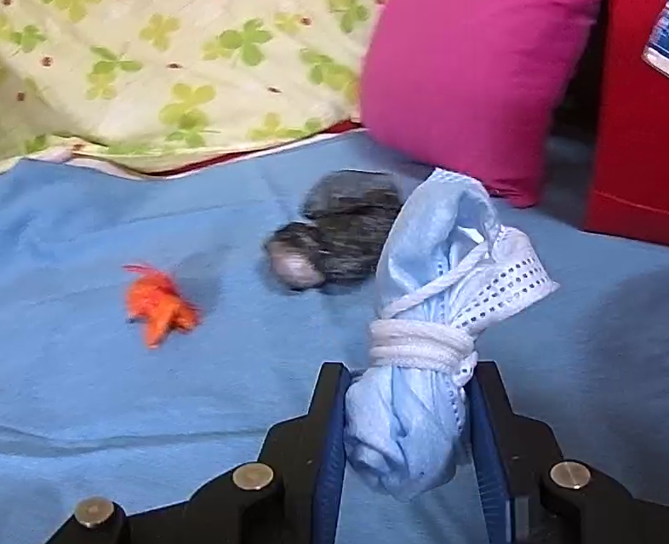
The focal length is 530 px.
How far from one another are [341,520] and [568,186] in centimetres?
43.2

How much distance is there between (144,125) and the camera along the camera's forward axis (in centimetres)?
82.4

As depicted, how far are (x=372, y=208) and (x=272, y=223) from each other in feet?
0.523

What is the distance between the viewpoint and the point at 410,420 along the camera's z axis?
0.321 feet

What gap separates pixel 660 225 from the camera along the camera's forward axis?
0.377m

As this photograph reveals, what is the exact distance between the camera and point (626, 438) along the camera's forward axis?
9.88 inches

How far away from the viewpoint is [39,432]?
1.070 ft

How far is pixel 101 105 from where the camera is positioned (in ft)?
2.659

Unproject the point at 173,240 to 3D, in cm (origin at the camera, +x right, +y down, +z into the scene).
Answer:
(-17.6, -3.2, 54.9)

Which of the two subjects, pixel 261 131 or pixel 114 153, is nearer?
pixel 114 153

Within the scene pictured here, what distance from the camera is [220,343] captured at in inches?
15.21

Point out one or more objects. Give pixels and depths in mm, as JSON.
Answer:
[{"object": "grey crumpled wad", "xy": [336, 231], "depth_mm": 405}, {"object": "pink cushion", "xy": [489, 43], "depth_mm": 469}, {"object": "rolled-up light blue face mask", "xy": [438, 290], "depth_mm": 110}, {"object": "blue sheet", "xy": [64, 384], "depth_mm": 369}, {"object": "orange scrap", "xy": [162, 307], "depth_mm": 393}]

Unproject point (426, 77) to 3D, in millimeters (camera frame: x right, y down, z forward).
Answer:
(99, -214, 543)

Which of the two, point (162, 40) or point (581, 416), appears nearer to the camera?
point (581, 416)

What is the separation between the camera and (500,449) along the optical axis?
84mm

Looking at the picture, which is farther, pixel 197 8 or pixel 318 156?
pixel 197 8

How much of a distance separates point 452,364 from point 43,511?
0.295 m
